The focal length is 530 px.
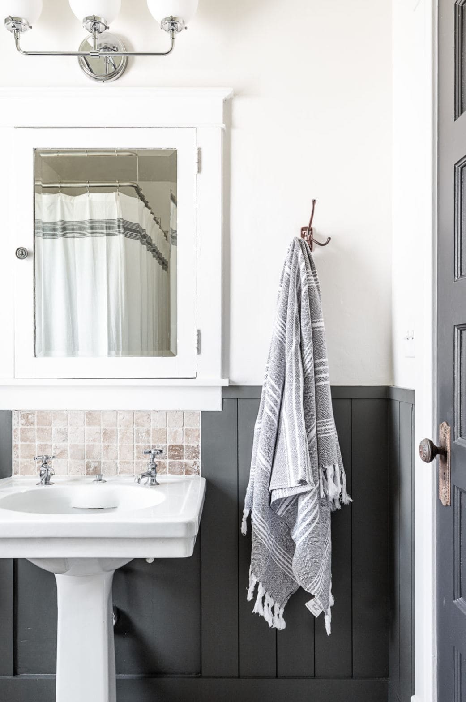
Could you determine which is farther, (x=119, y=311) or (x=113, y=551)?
(x=119, y=311)

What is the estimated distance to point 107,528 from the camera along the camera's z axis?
4.02 feet

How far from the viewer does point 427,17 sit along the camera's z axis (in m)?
1.23

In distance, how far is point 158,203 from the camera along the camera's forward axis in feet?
5.25

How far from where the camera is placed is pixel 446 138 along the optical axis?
45.1 inches

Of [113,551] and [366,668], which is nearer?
[113,551]

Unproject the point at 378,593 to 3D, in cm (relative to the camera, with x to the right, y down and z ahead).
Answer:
(44, 74, 161)

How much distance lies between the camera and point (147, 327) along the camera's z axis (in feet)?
5.26

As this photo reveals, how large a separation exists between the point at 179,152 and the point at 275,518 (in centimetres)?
110

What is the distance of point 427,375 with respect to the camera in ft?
4.12

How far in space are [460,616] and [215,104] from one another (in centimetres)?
146

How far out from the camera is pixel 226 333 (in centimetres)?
163

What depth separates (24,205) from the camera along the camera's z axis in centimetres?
161

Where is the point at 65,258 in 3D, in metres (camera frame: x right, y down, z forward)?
(-0.51, -0.28, 1.61)

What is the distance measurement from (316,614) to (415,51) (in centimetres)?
151

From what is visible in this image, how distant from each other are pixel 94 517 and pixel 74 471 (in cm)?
40

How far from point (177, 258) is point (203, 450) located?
23.1 inches

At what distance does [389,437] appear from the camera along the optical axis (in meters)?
1.61

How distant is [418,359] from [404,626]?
75 cm

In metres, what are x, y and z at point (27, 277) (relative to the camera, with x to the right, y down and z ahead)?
(-0.62, -0.22, 1.61)

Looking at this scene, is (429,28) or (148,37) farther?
(148,37)
